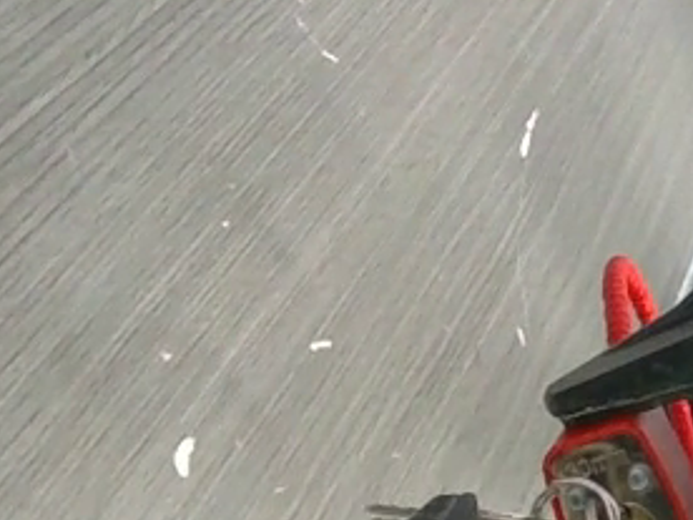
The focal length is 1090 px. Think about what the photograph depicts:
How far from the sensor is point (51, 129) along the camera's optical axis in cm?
29.2

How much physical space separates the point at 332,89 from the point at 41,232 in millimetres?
124

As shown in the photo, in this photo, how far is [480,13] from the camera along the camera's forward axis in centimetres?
45.6

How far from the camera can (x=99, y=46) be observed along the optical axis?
0.307 metres

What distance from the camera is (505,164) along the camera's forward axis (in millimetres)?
460

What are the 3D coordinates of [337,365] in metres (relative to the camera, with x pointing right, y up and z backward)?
(-0.002, -0.034, -0.362)

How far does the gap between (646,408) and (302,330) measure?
19.8 cm

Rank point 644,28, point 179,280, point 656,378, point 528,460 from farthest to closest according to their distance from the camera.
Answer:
point 644,28
point 528,460
point 179,280
point 656,378

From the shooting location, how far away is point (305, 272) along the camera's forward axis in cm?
35.5

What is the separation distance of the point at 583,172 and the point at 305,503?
0.801 ft

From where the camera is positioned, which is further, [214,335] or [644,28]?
[644,28]

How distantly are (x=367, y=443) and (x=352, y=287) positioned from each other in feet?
0.171

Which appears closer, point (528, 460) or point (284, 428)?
point (284, 428)

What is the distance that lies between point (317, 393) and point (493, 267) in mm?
120

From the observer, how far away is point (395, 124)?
40.2 centimetres

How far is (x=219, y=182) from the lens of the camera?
1.092 feet

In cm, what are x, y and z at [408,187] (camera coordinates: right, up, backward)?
(2.4, 2.6, -40.3)

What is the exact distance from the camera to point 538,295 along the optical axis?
1.533ft

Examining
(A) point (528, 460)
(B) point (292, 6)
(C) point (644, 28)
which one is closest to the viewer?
(B) point (292, 6)

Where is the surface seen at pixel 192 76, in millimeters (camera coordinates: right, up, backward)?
(-40, 50, -331)

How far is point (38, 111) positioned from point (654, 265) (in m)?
0.365

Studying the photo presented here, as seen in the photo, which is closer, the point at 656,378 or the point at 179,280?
the point at 656,378

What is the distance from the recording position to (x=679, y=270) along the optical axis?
0.597 m
